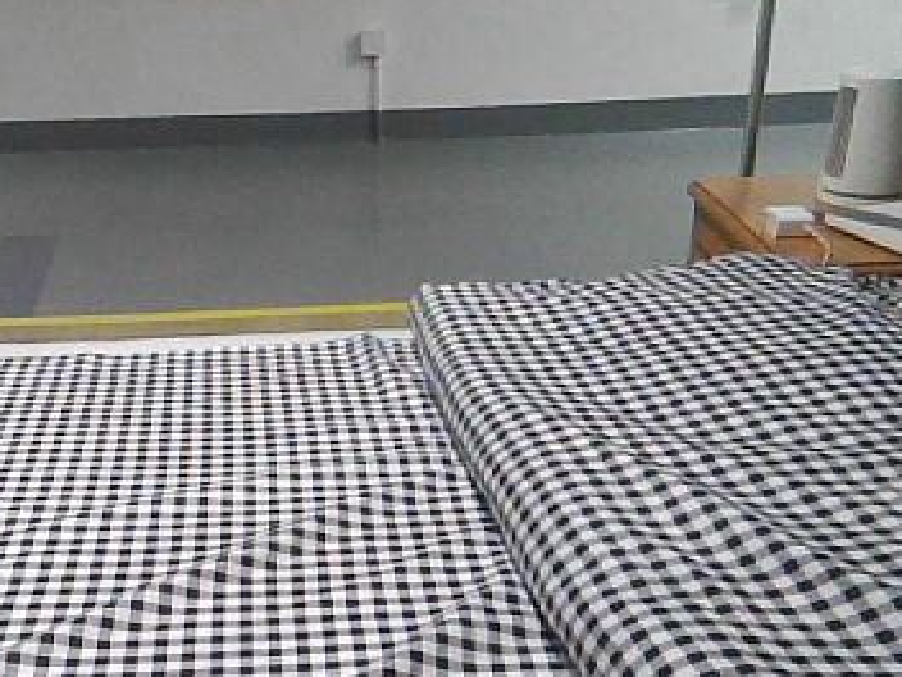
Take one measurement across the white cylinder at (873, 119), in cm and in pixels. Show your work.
True span ≈ 17.9 cm
Endpoints: (862, 197), (880, 72)
Apparent span = √((880 - 862)² + (197 - 72)²) = 126 px
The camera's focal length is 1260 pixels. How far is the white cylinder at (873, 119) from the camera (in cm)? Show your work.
Depth = focal length × true span / apparent span = 1260 × 17.9 / 126 = 179.0 cm
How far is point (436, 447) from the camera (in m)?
1.219
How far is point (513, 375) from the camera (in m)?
1.199
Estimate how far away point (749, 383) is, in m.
1.140
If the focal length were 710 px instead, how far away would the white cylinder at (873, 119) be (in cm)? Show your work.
Depth = focal length × true span / apparent span = 710 × 17.9 / 126 = 100.9 cm
